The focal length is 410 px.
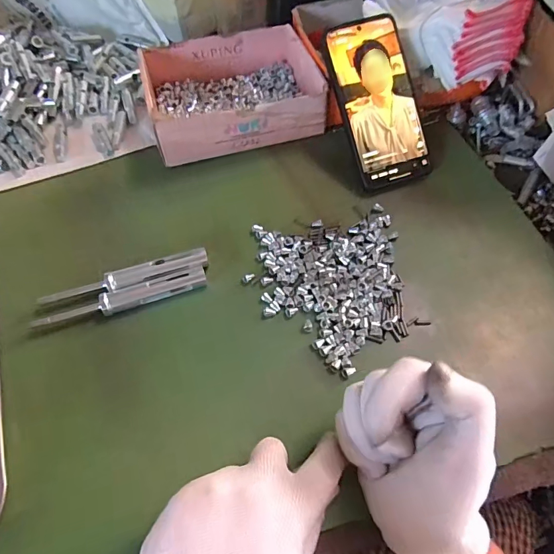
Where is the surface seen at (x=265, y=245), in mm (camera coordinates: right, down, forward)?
(-11, -29, 375)

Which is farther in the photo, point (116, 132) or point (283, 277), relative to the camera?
point (116, 132)

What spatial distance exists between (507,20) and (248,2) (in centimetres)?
26.9

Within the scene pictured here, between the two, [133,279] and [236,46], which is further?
[236,46]

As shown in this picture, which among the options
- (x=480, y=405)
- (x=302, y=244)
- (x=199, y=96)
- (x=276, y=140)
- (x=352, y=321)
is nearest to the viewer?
(x=480, y=405)

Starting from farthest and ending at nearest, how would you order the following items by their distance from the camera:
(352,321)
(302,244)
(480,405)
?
1. (302,244)
2. (352,321)
3. (480,405)

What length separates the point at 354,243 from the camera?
0.372 meters

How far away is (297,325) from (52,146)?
33.2 cm

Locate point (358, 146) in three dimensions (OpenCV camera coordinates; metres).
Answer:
(0.079, -0.126, 0.396)

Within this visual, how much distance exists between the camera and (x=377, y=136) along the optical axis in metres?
0.400

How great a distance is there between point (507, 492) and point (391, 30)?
40.6 centimetres

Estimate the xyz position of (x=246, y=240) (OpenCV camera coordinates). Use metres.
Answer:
(-0.028, -0.034, 0.382)

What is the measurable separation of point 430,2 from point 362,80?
0.145 metres

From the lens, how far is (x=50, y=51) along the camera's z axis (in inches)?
19.08

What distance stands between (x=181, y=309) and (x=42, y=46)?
1.260ft

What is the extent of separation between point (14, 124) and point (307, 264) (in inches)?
13.82

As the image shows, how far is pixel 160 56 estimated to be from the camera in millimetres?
450

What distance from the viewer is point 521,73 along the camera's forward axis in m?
0.434

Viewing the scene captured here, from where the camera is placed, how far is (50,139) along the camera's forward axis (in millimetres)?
444

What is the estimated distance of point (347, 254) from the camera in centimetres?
36.7

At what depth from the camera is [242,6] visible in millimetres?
462

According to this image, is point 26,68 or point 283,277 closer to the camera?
point 283,277

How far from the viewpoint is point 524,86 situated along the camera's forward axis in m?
0.435
